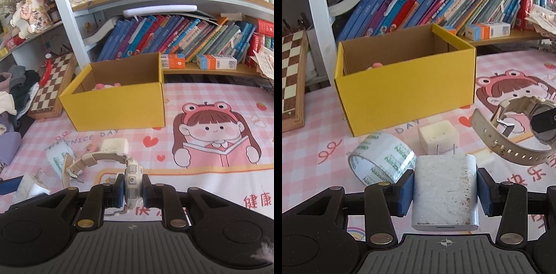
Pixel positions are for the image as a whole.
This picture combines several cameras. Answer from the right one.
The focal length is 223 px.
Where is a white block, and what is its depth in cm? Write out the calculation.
Location: (438, 136)
Opposite edges: (421, 144), (458, 132)
Apparent size = √((458 − 421)² + (144 − 132)²) = 39 px
Real size ≈ 5.8 cm
Distance from the camera = focal length × real size / apparent size = 223 × 5.8 / 39 = 33.2 cm
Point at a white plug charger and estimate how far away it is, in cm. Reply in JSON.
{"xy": [445, 191], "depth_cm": 12.6}
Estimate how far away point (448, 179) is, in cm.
13.0
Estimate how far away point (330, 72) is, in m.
0.51
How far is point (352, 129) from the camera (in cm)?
36.4
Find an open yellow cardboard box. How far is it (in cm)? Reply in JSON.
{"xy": [405, 90], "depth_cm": 36.0}
